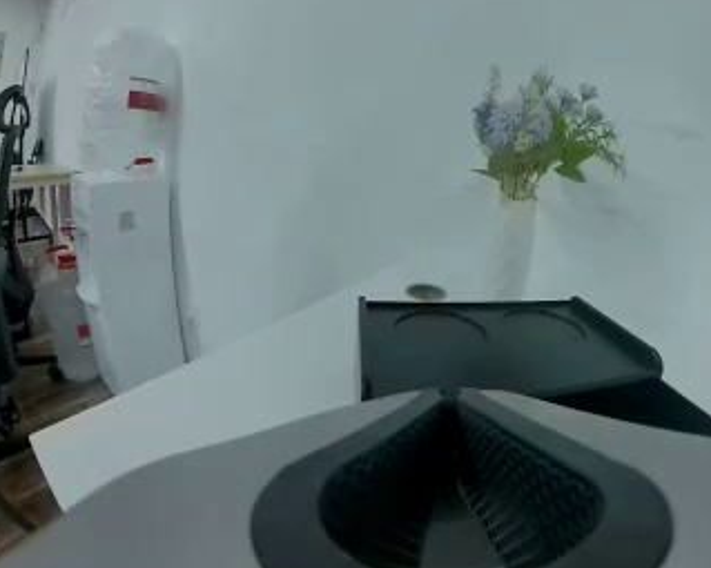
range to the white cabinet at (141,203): 42.1 inches
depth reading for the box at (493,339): 10.3 inches
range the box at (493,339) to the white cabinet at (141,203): 47.0 inches
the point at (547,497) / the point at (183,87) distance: 52.0 inches
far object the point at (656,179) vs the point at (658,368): the point at (656,179)
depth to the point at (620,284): 16.7 inches
